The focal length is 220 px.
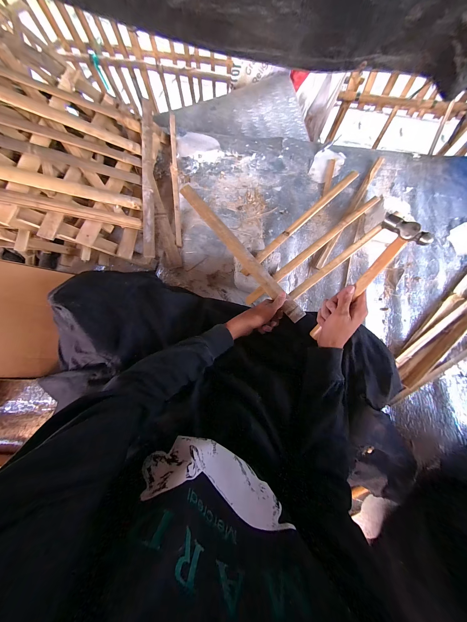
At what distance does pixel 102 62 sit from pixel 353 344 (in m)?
1.89

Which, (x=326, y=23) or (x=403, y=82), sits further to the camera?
(x=403, y=82)

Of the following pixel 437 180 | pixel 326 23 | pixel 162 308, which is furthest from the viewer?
pixel 326 23

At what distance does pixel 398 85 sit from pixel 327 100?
34.7 centimetres

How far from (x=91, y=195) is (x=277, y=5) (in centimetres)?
97.3

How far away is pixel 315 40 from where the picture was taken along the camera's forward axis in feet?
2.85

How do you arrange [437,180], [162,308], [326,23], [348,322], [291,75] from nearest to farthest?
[348,322] → [162,308] → [437,180] → [326,23] → [291,75]

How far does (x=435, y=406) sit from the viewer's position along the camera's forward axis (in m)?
0.55

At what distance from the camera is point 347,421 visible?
0.41 m

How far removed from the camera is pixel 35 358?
19.16 inches

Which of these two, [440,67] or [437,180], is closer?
[437,180]

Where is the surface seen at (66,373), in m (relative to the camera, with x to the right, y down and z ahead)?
(-0.322, 0.121, 0.417)

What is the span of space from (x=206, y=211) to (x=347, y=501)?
70.5cm

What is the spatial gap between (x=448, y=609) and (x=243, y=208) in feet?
3.04

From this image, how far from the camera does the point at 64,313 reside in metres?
0.40

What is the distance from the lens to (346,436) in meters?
0.40

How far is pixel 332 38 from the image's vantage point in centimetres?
85.7

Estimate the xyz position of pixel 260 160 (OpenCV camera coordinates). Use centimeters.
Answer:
(9.5, -53.6, 77.0)

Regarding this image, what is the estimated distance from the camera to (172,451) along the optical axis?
33.5cm

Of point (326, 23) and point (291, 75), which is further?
point (291, 75)

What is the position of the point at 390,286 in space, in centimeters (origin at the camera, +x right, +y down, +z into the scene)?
(48.4, -7.6, 66.7)

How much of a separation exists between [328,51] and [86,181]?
1.11 metres

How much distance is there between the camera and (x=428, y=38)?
0.81m
